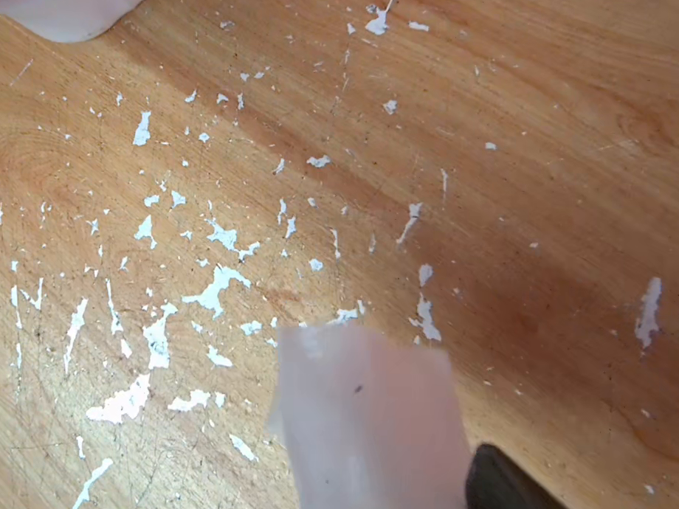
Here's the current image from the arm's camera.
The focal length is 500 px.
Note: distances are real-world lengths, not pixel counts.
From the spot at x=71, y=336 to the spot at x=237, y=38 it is 0.181 m.
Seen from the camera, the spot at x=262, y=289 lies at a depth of 0.255 m.
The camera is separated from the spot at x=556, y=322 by 0.252 m.
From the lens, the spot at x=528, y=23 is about 0.264 m away.
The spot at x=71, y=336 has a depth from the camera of 0.254 m.
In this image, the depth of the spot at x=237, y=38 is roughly 0.266 m.
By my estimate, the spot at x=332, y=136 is 0.261 m from the camera.
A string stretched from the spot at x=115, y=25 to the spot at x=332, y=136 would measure 0.148 m.
